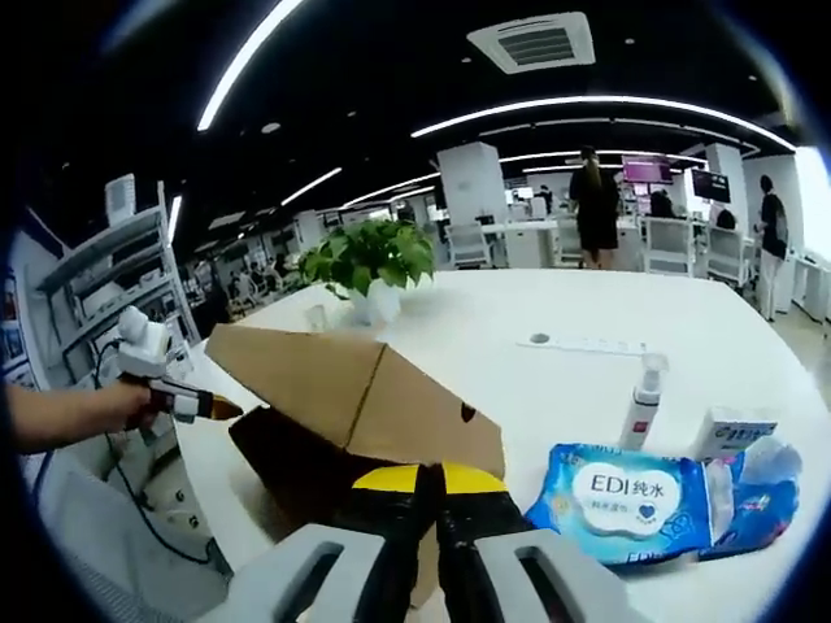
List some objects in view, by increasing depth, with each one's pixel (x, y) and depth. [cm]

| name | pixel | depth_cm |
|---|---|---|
| white pump bottle | [644, 404] | 19.2 |
| white power strip | [540, 340] | 50.5 |
| green potted plant | [366, 264] | 65.8 |
| white office chair | [568, 249] | 275.2 |
| white office chair | [468, 245] | 326.3 |

